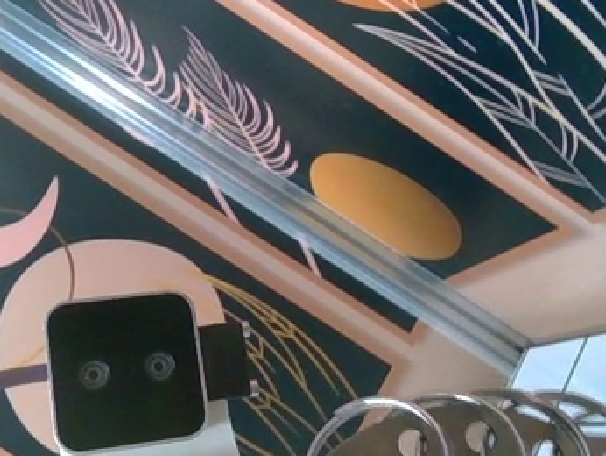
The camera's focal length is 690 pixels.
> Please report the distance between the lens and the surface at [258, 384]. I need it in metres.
Approx. 0.771 m.
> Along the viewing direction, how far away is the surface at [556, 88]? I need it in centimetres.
Approx. 50.0 cm.
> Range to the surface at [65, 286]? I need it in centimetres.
Approx. 74.0 cm.
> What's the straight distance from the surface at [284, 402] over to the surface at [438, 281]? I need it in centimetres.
Approx. 22.8 cm.
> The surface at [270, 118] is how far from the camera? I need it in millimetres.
Approx. 715 mm.
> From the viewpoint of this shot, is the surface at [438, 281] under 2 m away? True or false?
True.
